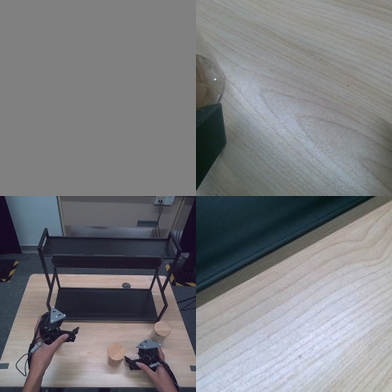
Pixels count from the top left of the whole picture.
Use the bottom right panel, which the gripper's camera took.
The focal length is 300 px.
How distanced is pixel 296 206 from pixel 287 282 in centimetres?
8.8

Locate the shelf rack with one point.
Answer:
[217,222]

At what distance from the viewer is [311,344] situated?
0.739ft

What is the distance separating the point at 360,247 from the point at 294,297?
8.2 centimetres

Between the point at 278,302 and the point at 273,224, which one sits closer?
the point at 278,302

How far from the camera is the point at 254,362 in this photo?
211 mm

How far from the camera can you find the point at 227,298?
0.23 metres

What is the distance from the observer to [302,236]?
0.28m

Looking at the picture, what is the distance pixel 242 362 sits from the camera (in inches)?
8.25

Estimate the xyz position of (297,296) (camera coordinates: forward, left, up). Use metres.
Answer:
(0.244, -0.002, -0.001)

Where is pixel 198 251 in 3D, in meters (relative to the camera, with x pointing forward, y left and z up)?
(0.249, 0.083, 0.036)

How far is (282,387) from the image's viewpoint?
206 mm

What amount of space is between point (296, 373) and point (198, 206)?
181 mm

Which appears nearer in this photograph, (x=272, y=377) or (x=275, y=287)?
(x=272, y=377)

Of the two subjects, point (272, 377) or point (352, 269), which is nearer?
point (272, 377)

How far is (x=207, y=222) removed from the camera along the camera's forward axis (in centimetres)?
26.8

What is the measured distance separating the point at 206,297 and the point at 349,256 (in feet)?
0.42

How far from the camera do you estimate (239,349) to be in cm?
21.4
